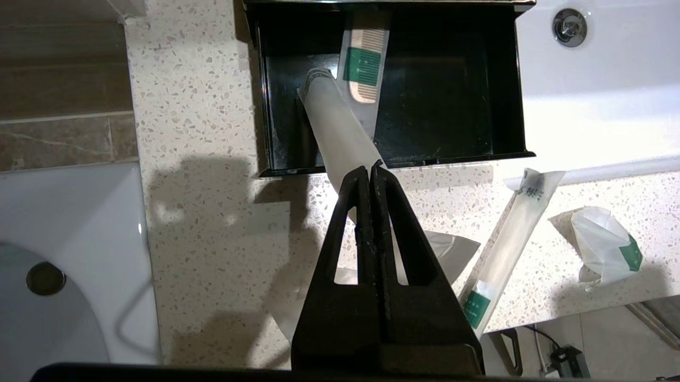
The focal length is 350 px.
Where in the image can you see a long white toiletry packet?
(334, 127)

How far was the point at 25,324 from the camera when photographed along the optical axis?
33.52 inches

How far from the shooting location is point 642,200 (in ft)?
1.172

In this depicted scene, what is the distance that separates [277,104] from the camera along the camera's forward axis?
285 mm

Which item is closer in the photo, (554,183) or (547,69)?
(554,183)

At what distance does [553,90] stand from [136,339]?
694 mm

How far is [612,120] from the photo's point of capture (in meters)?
0.509

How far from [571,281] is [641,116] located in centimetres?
35.1

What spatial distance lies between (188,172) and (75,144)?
35.7cm

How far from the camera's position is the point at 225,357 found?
11.19 inches

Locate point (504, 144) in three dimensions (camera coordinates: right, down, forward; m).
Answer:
(0.140, -0.043, 0.296)

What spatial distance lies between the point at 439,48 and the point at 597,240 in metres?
0.229

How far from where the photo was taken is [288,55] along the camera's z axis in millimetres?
287

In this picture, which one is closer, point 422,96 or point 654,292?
point 422,96

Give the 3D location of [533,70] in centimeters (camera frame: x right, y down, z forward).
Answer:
(28.1, -18.2, 50.3)

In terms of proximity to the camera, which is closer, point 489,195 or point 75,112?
point 489,195

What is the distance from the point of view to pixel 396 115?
296 millimetres

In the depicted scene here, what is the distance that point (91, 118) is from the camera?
1.695 ft
